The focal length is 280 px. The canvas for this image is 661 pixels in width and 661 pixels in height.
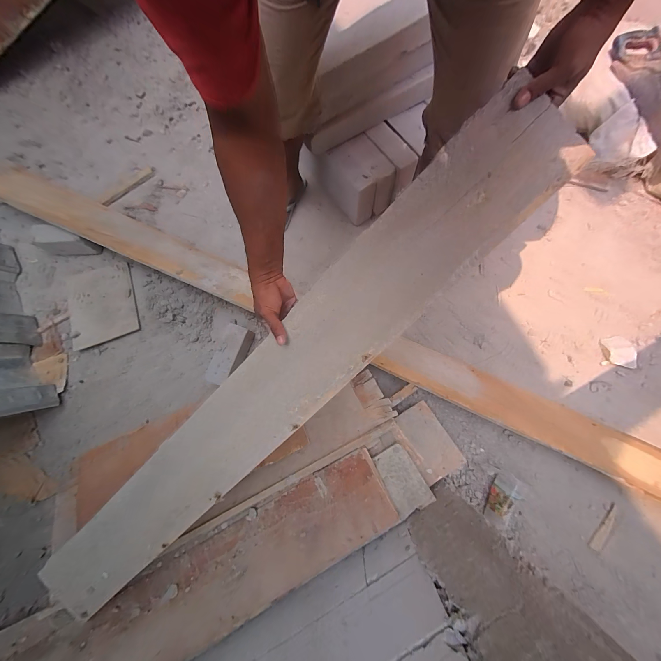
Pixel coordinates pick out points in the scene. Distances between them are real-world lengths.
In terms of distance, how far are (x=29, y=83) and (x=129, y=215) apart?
93.5 cm

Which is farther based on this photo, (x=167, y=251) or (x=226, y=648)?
(x=167, y=251)

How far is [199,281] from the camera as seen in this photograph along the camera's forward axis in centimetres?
91.3

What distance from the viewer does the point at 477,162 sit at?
441 mm

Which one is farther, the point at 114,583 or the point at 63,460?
the point at 63,460

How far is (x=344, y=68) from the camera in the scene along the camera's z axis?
0.679 metres

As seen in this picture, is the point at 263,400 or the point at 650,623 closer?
the point at 263,400

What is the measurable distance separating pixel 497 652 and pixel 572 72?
31.31 inches

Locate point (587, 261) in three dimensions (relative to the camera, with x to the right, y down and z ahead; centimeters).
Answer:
(91.1, -24.4, 98.3)

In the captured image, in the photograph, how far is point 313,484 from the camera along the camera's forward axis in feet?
2.514

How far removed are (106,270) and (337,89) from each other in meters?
0.977

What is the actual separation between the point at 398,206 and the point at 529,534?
983 mm

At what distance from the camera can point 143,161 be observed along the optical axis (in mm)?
1146

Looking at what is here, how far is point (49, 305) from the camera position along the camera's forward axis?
1.000m

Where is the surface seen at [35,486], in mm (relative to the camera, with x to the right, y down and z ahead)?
(-929, 491, 872)

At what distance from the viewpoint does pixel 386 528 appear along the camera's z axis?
2.347 ft

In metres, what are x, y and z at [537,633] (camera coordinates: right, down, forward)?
(0.264, 0.387, 0.354)

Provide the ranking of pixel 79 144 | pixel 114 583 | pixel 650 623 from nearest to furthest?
pixel 114 583
pixel 650 623
pixel 79 144

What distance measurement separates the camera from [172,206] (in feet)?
3.581

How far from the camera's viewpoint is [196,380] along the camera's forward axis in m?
0.937

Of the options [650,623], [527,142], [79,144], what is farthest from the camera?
[79,144]

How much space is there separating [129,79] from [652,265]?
2.224 m

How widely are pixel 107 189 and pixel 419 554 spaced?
1.602 metres
